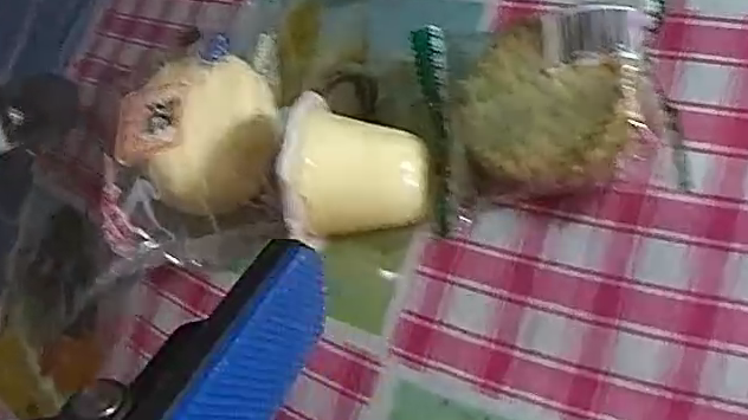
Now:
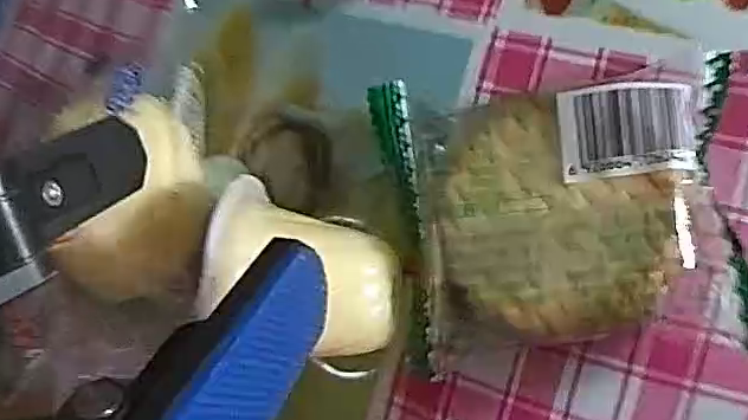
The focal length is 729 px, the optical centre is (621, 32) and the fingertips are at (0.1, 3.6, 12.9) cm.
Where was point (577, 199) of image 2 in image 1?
[556, 83]
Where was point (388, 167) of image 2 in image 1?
[423, 90]
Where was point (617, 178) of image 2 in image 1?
[583, 65]
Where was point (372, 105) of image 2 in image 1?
[413, 44]
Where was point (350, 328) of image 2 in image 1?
[391, 202]
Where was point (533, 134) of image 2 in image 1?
[526, 44]
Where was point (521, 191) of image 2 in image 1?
[518, 81]
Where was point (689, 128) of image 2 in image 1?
[634, 35]
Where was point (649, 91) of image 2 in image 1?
[605, 11]
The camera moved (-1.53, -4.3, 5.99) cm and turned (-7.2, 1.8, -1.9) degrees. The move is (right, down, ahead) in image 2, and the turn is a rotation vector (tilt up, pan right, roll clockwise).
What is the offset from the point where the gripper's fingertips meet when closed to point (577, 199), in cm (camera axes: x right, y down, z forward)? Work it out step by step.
In image 1: (556, 83)
Lens distortion: small
Without the rotation = (556, 83) rotated by (7.2, -1.8, 1.9) degrees = (533, -11)
Disparity in y = -11 − 199 = -210 px
Pixels from centre = -11 − 32 = -43 px
Depth = (focal length × move down − pixels from centre × move ahead) ÷ disparity = (729 × (-4.3) − (-43) × 5.99) ÷ (-210) = (-3134.7 − (-257.57)) ÷ (-210) = -2877.13 ÷ (-210) = 13.7 cm
Right of the camera = (x − centre x) × depth ÷ focal length = (577 − 621) × 13.7 ÷ 729 = -0.8 cm
Down from the camera = (y − centre y) × depth ÷ focal length = (199 − 32) × 13.7 ÷ 729 = 3.1 cm
Offset = (right, down, depth) − fingertips = (-0.8, 3.1, 13.7) − (0.1, 3.6, 12.9) = (-0.9, -0.5, 0.8) cm
Would the fingertips close on that exact spot? maybe
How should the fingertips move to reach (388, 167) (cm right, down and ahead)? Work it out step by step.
In image 1: (423, 90)
Lens distortion: small
Without the rotation = (423, 90) rotated by (7.2, -1.8, 1.9) degrees = (398, -9)
Disparity in y = -9 − 167 = -176 px
Pixels from centre = -9 − 32 = -41 px
Depth = (focal length × move down − pixels from centre × move ahead) ÷ disparity = (729 × (-4.3) − (-41) × 5.99) ÷ (-176) = (-3134.7 − (-245.59)) ÷ (-176) = -2889.11 ÷ (-176) = 16.4 cm
Right of the camera ≈ -5.5 cm
Down from the camera ≈ 3.2 cm
Offset = (right, down, depth) − fingertips = (-5.5, 3.2, 16.4) − (0.1, 3.6, 12.9) = (-5.6, -0.4, 3.5) cm
Would the fingertips close on that exact spot? no
